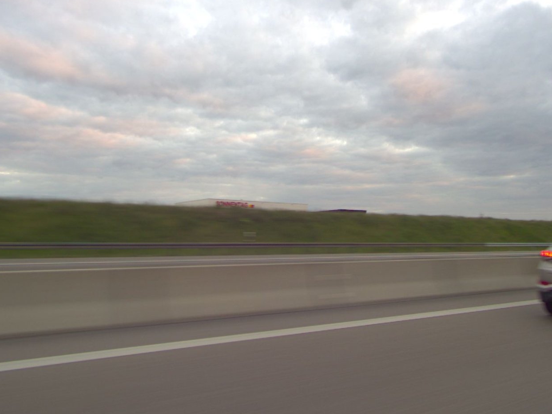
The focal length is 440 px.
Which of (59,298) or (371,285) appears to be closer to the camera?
(59,298)

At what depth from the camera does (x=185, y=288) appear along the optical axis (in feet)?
22.0

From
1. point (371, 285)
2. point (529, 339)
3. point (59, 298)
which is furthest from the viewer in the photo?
point (371, 285)

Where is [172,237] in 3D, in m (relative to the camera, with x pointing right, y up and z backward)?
(-7.10, -2.02, -29.59)

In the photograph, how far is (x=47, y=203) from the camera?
1120 inches

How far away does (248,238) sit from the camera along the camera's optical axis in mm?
32596

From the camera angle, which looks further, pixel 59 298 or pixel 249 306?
pixel 249 306

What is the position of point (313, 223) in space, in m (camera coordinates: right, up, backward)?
(3.24, -1.36, -38.04)

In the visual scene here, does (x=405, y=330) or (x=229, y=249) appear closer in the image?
(x=405, y=330)

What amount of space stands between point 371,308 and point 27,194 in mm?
27794

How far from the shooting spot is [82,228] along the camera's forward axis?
26.9 m

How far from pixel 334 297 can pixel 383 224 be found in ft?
119

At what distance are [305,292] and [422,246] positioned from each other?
115 ft

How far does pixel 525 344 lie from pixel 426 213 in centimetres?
4575

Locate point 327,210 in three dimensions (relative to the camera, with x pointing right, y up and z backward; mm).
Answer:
(4990, -375, -42594)

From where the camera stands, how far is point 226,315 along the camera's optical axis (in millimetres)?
6894

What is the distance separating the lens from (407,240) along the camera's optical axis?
4134 centimetres

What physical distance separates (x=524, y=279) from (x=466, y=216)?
171 feet

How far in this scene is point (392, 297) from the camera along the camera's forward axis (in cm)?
895

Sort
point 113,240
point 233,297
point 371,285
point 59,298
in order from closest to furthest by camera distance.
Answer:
point 59,298 → point 233,297 → point 371,285 → point 113,240

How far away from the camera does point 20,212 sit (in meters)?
26.5

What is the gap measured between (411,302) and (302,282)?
8.24ft

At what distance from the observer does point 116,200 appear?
3102cm
